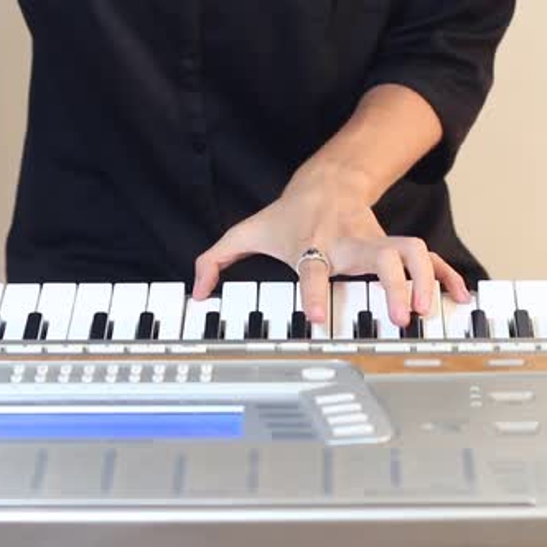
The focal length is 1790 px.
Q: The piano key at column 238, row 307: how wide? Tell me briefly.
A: roughly 22 mm
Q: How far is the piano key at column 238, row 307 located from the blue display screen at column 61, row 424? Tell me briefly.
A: approx 170 mm
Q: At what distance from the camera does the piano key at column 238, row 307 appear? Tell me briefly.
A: About 1171 mm from the camera.
